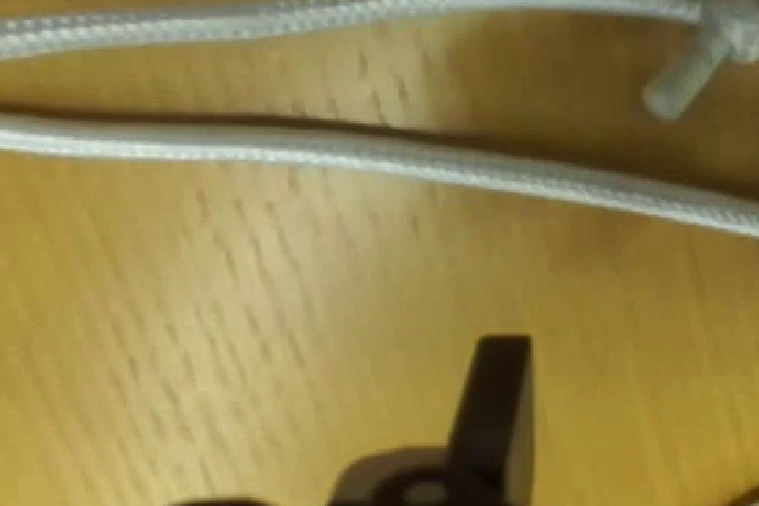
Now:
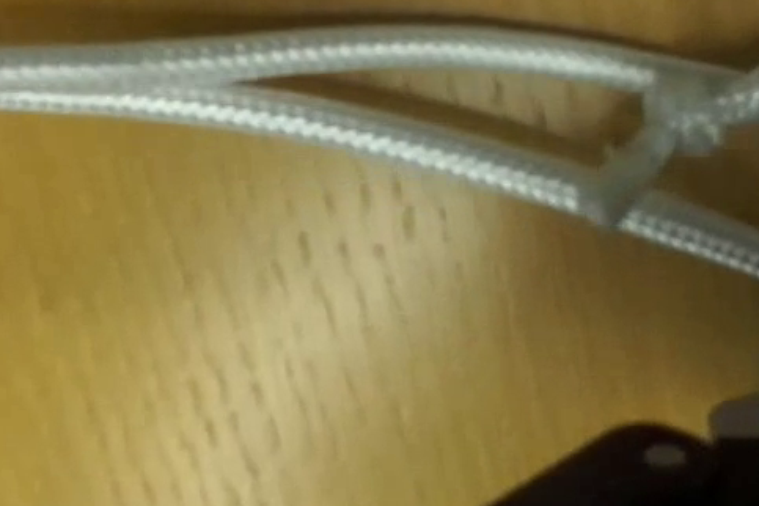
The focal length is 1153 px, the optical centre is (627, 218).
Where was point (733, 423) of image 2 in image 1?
on the gripper
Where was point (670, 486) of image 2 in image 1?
on the gripper
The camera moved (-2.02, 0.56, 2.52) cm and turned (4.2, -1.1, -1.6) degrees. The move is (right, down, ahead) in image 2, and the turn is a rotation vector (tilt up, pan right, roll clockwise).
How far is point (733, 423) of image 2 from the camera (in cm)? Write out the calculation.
Match in image 1: it moves with the camera, so can't triangulate
Estimated depth ~ 14.4 cm
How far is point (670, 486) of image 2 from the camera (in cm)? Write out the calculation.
Match in image 1: it moves with the camera, so can't triangulate
Estimated depth ~ 11.6 cm
